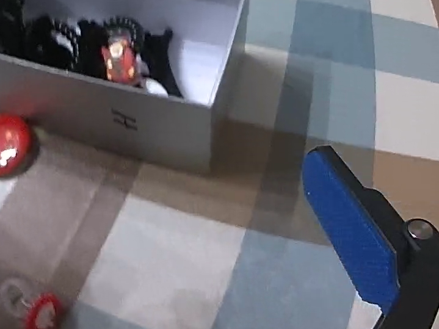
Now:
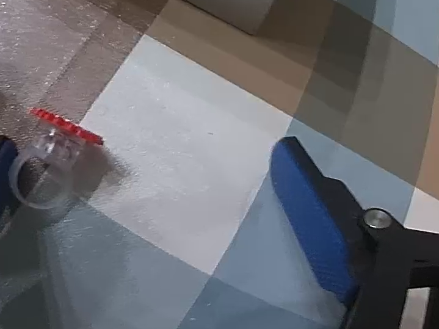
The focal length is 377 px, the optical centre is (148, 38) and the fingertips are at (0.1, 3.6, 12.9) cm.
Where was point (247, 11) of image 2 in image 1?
[197, 164]
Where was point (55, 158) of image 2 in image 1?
[78, 294]
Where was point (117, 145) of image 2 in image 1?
[122, 274]
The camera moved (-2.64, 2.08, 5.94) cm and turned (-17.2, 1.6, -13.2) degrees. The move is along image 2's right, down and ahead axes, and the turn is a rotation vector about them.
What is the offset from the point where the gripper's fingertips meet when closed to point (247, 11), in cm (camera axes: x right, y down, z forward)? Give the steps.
Match in image 1: (197, 164)
Lens distortion: small
Corrected for the turn = (197, 164) rotated by (17.2, -1.6, 13.2) degrees = (168, 53)
Disparity in x = 168 - 247 = -79 px
Pixels from centre = 168 - 148 = 20 px
Depth = (focal length * move right - pixels from centre * move ahead) / disparity = (377 * (-2.64) - 20 * 5.94) / (-79) = (-995.28 - 118.8) / (-79) = -1114.08 / (-79) = 14.1 cm
Right of the camera = (x - centre x) * depth / focal length = (247 - 148) * 14.1 / 377 = 3.7 cm
Down from the camera = (y - centre y) * depth / focal length = (11 - 38) * 14.1 / 377 = -1.0 cm
From the fingertips = (right, down, depth) - fingertips = (3.7, -1.0, 14.1) - (0.1, 3.6, 12.9) = (3.6, -4.6, 1.2) cm
Between the fingers? no
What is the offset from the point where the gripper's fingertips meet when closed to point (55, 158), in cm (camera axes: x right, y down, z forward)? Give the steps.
Match in image 1: (78, 294)
Lens distortion: too large to triangulate
Estimated depth: about 11.2 cm
Right of the camera: about -2.9 cm
Down from the camera: about 3.8 cm
From the fingertips = (right, down, depth) - fingertips = (-2.9, 3.8, 11.2) - (0.1, 3.6, 12.9) = (-3.0, 0.2, -1.7) cm
Between the fingers? maybe
